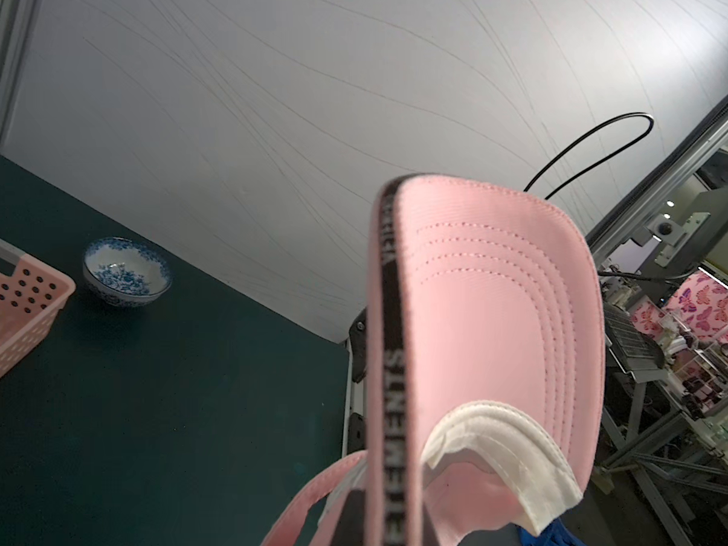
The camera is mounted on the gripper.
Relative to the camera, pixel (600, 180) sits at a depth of 29.4 inches.
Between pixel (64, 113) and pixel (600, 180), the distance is 37.8 inches.
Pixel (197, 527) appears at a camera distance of 18.1 inches.
